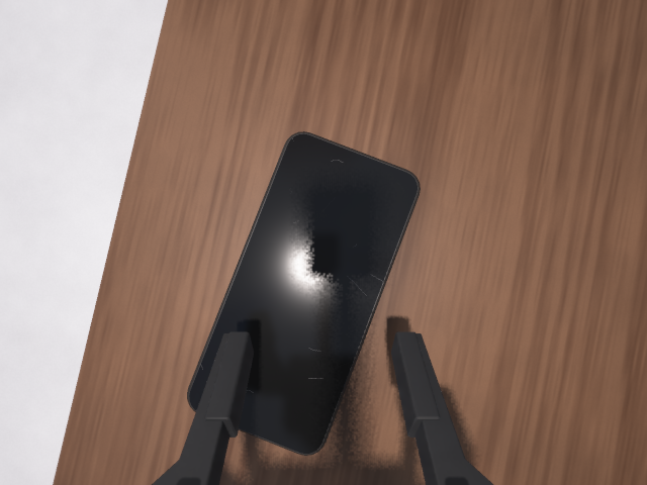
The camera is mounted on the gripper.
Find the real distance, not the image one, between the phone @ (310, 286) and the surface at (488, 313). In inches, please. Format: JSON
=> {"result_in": 3.8}
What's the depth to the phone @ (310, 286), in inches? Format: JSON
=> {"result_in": 6.0}
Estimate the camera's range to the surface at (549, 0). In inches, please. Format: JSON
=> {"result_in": 6.5}
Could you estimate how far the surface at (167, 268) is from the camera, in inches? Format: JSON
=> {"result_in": 6.3}
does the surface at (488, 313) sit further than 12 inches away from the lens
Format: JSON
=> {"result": false}
